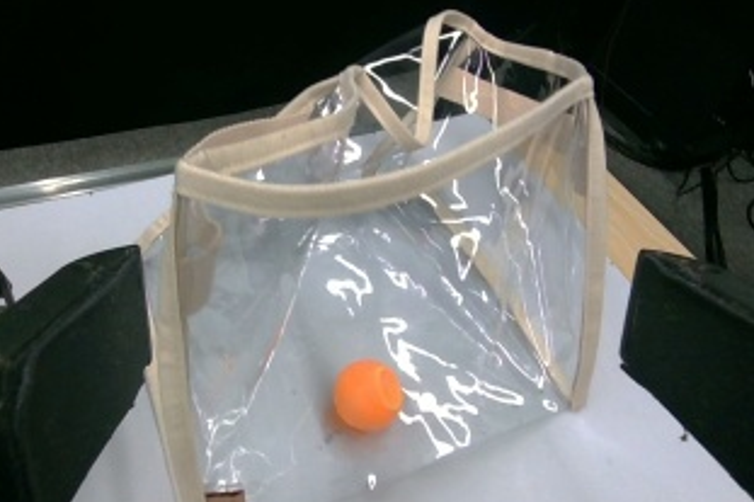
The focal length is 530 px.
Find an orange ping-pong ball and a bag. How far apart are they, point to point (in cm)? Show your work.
Orange ping-pong ball: pixel (369, 389), depth ≈ 30.7 cm
Bag: pixel (381, 229), depth ≈ 42.4 cm
Offset across the image ≈ 9.6 cm
Depth offset = 42.4 - 30.7 = 11.7 cm
Straight-line distance = √(offset across the image² + depth offset²) = √(9.6² + 11.7²) = 15.1 cm
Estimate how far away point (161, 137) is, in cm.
136.5
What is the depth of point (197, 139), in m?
1.357
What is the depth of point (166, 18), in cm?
112.1
